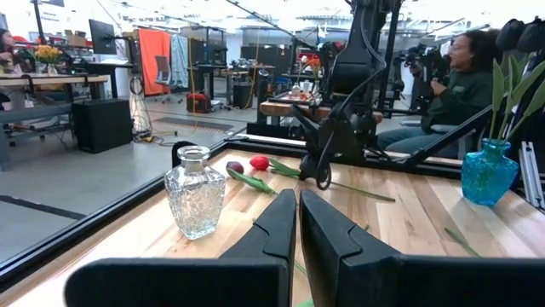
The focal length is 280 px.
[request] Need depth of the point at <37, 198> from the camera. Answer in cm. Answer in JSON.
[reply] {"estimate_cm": 219.1}
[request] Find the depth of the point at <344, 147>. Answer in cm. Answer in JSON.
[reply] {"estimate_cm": 47.7}
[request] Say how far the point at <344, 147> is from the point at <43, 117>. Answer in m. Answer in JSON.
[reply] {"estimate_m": 3.660}
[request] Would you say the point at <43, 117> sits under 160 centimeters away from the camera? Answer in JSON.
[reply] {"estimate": false}
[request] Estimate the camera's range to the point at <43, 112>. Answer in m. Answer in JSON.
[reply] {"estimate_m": 2.945}
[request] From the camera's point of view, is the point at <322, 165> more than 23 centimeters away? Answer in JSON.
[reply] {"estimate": true}
